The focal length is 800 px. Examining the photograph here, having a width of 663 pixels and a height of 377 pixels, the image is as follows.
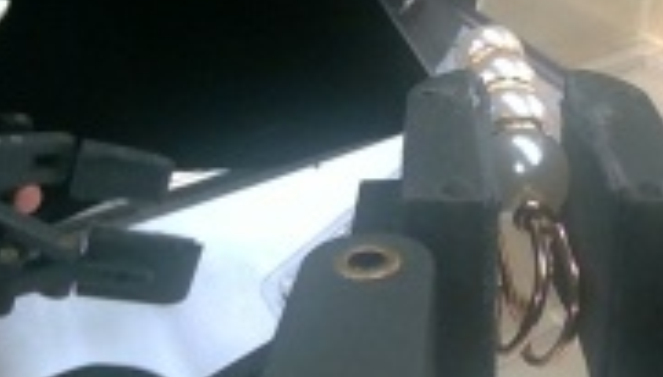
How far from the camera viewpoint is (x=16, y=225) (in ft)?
0.927

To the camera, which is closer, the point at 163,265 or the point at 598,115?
the point at 598,115

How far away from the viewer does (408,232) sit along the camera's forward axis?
0.080m

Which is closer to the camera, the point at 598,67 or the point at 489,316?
the point at 489,316

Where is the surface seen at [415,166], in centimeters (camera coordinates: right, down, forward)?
(0.9, -0.2, 8.6)

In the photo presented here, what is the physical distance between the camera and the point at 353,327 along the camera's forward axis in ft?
0.217

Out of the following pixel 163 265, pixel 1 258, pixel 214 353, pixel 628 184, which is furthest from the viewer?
pixel 214 353

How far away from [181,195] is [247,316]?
0.098m

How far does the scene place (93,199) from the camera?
375mm

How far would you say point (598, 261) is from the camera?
8.2 centimetres

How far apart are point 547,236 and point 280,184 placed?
14.64 inches

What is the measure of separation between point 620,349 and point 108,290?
0.245 m

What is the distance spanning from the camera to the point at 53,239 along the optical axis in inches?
11.25

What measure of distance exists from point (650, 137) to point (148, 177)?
0.317m

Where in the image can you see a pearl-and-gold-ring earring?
(521, 192)

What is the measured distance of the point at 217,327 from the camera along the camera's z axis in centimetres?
38.0

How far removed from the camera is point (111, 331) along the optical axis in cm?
38.5

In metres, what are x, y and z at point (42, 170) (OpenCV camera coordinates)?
(-0.117, -0.008, 0.353)
